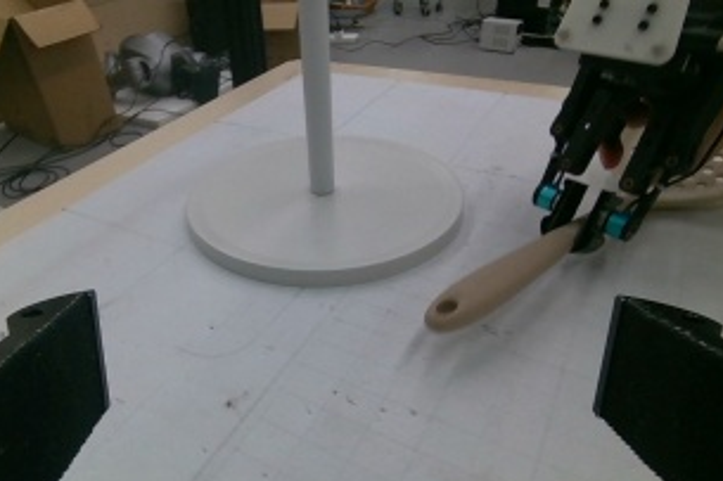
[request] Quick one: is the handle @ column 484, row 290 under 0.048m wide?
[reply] yep
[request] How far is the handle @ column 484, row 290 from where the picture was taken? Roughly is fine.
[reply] 11in
